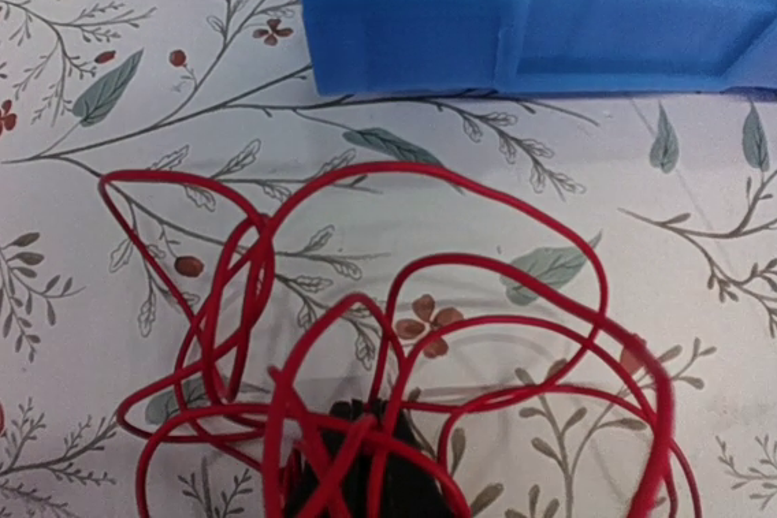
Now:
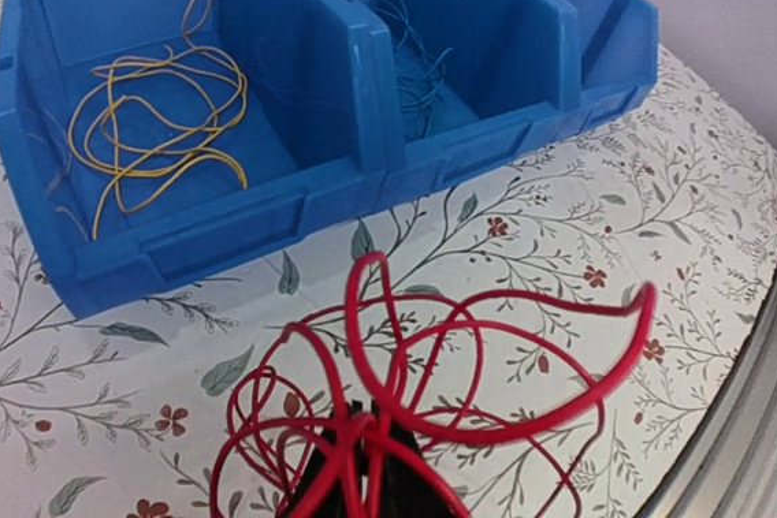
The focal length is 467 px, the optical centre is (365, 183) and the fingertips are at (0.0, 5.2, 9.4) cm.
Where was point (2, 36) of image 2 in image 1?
out of view
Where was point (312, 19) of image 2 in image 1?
out of view
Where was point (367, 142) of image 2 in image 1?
out of view
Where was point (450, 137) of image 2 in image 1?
out of view
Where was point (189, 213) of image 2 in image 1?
out of view
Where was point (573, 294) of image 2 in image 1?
out of view
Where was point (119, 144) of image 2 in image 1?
out of view
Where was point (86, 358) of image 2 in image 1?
[306, 173]
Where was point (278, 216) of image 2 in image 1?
[720, 30]
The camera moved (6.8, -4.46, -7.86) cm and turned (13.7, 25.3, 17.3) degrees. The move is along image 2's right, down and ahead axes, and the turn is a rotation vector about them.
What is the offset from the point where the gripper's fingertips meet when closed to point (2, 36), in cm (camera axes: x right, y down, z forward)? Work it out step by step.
Same point in image 1: out of view, so can't triangulate
Depth ≈ 14.7 cm
Right of the camera ≈ -15.1 cm
Down from the camera ≈ -6.1 cm
From the fingertips = (right, down, depth) − fingertips = (-15.1, -6.1, 14.7) − (0.0, 5.2, 9.4) = (-15.1, -11.3, 5.3) cm
If I closed now, would that point be between the fingertips? no
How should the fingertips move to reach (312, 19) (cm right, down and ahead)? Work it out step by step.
Same point in image 1: out of view, so can't triangulate
Depth ≈ 20.5 cm
Right of the camera ≈ -2.4 cm
Down from the camera ≈ -7.5 cm
From the fingertips = (right, down, depth) − fingertips = (-2.4, -7.5, 20.5) − (0.0, 5.2, 9.4) = (-2.4, -12.7, 11.1) cm
If I closed now, would that point be between the fingertips? no
